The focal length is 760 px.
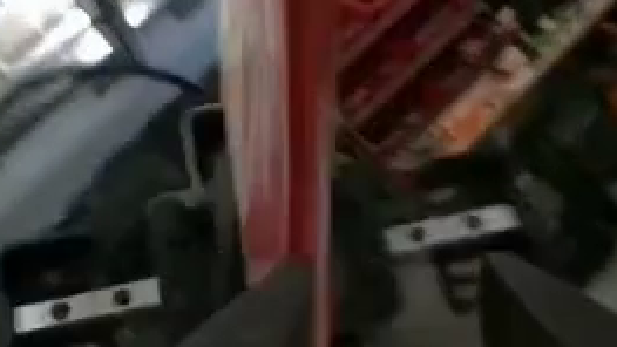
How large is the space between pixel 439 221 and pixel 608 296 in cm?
273.0

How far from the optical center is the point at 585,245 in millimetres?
3001

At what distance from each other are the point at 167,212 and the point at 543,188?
2936mm

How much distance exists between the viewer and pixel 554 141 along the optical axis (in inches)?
118.17

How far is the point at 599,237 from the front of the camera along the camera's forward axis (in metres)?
2.995

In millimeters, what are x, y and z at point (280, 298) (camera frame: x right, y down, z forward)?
(-3, 14, 88)

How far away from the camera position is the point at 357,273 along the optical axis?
0.244 m

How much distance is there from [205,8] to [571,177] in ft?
8.458

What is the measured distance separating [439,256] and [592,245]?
2.949m

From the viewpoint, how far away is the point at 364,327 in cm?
23.4

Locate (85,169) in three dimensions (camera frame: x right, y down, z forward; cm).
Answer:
(-134.1, -2.3, 458.9)

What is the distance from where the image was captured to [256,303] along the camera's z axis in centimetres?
8.7

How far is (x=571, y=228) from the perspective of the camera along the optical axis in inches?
118.59

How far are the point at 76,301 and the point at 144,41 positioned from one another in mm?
4503

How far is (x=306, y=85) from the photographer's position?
9.5 centimetres

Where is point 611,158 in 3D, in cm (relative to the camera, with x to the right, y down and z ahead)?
(122.0, -6.2, 303.0)

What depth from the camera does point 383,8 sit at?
4.422 m
